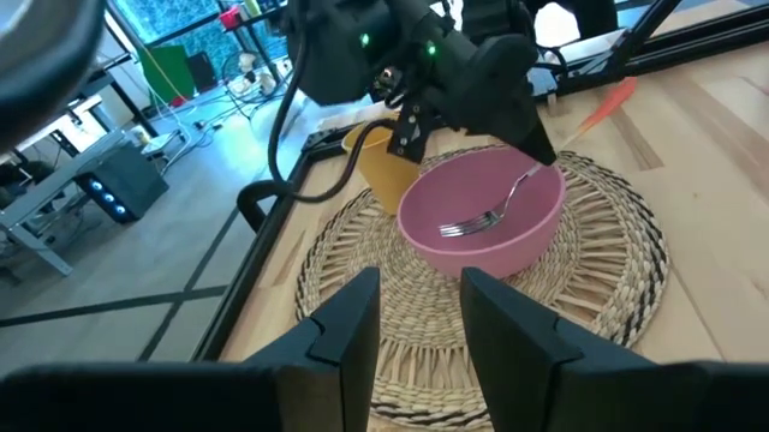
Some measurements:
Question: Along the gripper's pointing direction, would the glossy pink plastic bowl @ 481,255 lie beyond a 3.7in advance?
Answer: Yes

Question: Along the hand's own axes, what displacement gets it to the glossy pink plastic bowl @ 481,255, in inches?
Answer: 2.5 to the right, 2.9 down and 7.1 forward

